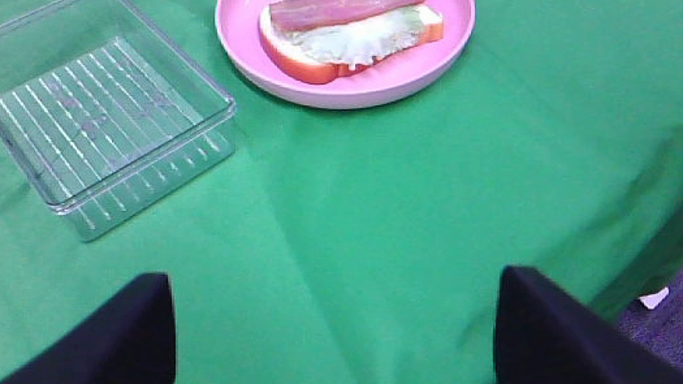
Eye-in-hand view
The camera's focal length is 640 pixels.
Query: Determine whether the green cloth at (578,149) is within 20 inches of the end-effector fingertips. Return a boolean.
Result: True
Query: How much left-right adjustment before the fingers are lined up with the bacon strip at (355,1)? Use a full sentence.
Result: The off-center distance of the bacon strip at (355,1) from the gripper centerline is 1.0 inches right.
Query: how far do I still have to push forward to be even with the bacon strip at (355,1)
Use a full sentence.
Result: The bacon strip at (355,1) lies ahead of the gripper tips, along the gripper axis, by 16.8 inches.
